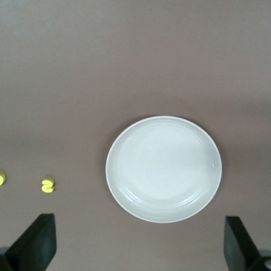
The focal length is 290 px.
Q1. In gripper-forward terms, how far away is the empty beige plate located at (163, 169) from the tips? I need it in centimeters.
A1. 34.2 centimeters.

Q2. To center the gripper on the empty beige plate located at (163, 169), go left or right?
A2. Right.

